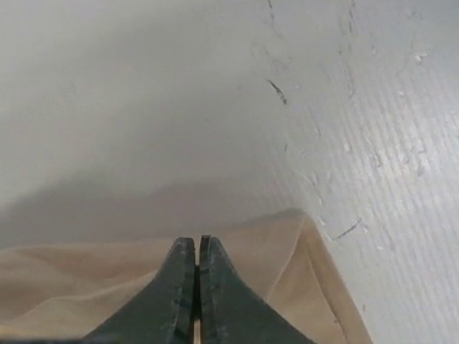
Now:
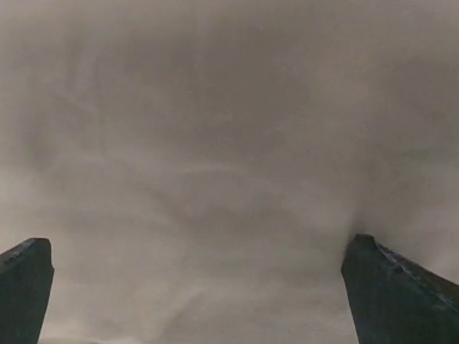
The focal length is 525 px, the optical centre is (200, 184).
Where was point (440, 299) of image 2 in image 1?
on the gripper
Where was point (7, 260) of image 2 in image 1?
on the gripper
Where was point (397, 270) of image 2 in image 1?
on the gripper
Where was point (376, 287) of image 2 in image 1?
on the gripper
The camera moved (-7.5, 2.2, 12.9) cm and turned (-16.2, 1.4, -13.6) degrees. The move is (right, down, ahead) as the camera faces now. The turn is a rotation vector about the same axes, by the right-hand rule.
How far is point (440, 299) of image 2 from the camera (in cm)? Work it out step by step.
Match in image 1: it moves with the camera, so can't triangulate
Depth ≈ 9.4 cm
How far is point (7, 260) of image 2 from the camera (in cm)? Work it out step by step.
Match in image 1: it moves with the camera, so can't triangulate
Depth ≈ 12.0 cm
